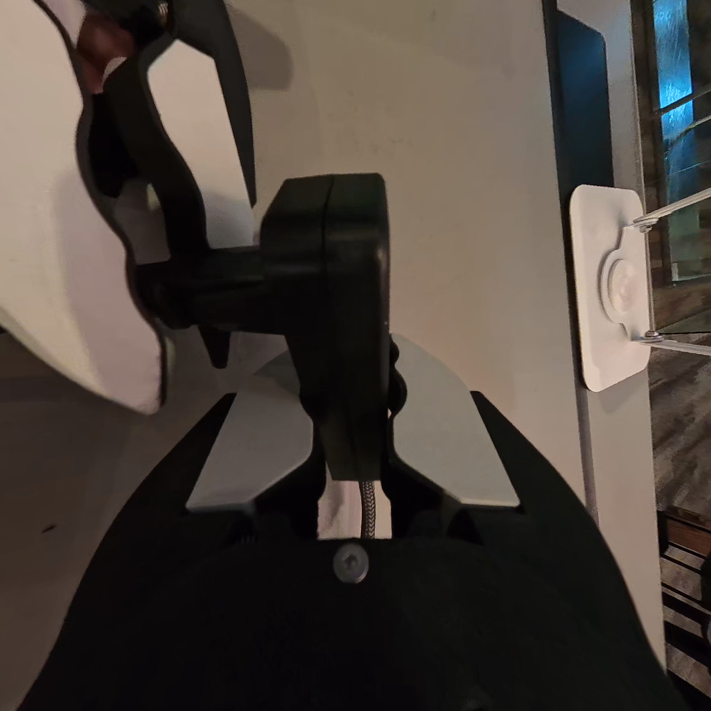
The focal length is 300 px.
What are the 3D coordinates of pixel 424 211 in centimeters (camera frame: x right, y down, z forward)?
(5.2, -10.9, 22.6)

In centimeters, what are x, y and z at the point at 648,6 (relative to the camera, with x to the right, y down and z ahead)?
(192.0, -229.0, 195.7)

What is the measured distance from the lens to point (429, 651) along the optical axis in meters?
0.04

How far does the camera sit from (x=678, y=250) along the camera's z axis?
7.335 ft

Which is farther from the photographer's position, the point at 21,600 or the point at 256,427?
the point at 21,600

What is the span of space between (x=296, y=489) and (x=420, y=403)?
0.04m

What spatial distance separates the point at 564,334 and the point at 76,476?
39.7 centimetres

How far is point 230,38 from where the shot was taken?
93 mm

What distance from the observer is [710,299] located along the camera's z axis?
255.9 cm

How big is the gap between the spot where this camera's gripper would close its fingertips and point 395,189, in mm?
134

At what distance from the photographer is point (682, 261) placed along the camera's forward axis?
2.25 metres

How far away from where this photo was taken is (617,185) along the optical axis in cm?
35.9

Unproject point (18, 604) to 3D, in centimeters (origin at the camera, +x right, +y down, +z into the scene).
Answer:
(-14.4, 10.7, 12.8)

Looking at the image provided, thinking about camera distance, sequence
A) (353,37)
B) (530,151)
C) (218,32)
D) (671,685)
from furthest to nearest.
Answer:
1. (530,151)
2. (353,37)
3. (218,32)
4. (671,685)

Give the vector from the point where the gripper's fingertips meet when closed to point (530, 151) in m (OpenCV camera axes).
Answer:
(0.167, -0.187, 0.137)

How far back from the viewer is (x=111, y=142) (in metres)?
0.09

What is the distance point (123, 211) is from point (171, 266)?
9.9cm

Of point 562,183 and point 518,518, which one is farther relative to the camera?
point 562,183

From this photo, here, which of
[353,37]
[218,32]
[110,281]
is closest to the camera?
[110,281]

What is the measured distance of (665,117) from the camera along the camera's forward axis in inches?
81.00

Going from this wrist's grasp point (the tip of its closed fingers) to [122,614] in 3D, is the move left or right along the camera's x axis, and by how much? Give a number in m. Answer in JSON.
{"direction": "left", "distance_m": 0.036}

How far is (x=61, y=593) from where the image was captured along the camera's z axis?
0.441ft

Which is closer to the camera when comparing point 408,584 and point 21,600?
point 408,584

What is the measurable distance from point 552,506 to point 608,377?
1.271ft

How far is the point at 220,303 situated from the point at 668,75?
11.646ft

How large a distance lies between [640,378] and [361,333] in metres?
0.51

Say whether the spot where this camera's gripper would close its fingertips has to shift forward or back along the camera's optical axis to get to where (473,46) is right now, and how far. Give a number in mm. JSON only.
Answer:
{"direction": "forward", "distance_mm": 100}
